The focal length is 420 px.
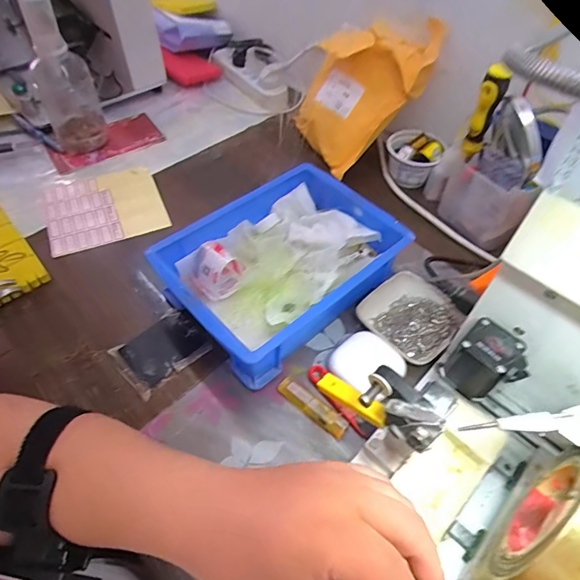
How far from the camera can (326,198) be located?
0.530 m

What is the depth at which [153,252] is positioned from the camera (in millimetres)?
459

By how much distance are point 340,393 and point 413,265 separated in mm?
247

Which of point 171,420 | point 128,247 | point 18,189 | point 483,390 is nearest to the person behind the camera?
point 483,390

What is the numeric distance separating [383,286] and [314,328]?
105 mm

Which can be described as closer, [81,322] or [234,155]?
[81,322]

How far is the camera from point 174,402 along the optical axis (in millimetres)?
424

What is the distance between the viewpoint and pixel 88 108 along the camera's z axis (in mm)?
724

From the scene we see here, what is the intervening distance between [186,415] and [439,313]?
0.959 ft

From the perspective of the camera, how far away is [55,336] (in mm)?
526

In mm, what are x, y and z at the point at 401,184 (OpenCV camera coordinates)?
(167, -157, 628)

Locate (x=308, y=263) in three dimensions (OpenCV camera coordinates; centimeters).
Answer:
(2.1, -3.0, 47.3)

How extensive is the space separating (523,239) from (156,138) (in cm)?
61.8

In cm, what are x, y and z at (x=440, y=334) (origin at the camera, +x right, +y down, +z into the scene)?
(16.4, 4.9, 45.6)

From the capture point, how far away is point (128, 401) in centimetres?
42.7

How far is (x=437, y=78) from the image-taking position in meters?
0.609

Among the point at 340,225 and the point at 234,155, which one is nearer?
the point at 340,225

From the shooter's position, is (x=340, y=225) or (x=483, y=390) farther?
(x=340, y=225)

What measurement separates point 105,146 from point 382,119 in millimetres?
442

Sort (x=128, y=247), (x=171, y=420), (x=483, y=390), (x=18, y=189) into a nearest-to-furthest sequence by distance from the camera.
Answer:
(x=483, y=390), (x=171, y=420), (x=128, y=247), (x=18, y=189)

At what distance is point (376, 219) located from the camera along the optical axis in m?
0.492

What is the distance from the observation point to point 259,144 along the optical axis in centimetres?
72.9

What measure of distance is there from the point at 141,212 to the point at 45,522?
1.454ft
